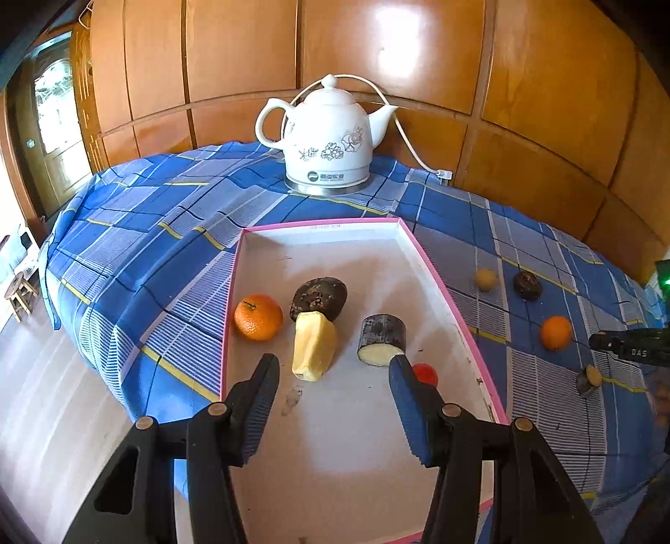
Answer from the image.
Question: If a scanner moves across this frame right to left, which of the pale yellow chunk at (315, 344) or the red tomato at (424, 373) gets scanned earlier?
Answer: The red tomato

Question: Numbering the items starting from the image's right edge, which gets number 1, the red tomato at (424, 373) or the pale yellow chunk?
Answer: The red tomato

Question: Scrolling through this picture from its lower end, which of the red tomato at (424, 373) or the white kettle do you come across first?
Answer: The red tomato

